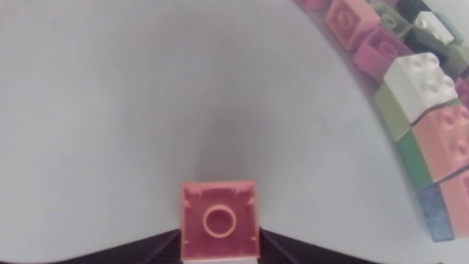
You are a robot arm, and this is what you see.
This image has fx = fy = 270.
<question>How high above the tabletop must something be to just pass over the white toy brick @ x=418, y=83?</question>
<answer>4.9 cm</answer>
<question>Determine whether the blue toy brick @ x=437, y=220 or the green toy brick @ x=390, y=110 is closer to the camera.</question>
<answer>The blue toy brick</answer>
